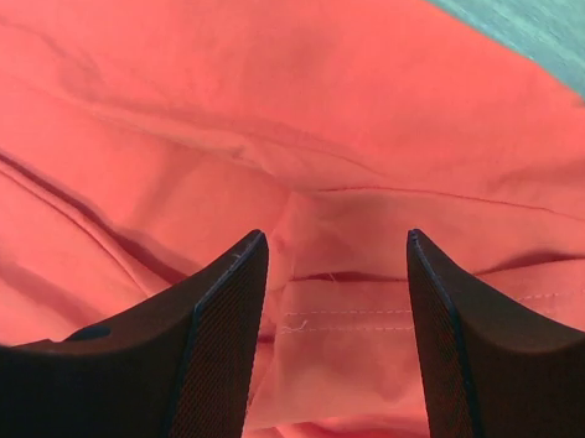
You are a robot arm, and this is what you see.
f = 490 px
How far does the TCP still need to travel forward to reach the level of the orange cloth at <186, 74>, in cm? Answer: 6.1 cm
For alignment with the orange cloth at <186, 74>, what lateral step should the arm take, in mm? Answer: 54 mm to the left
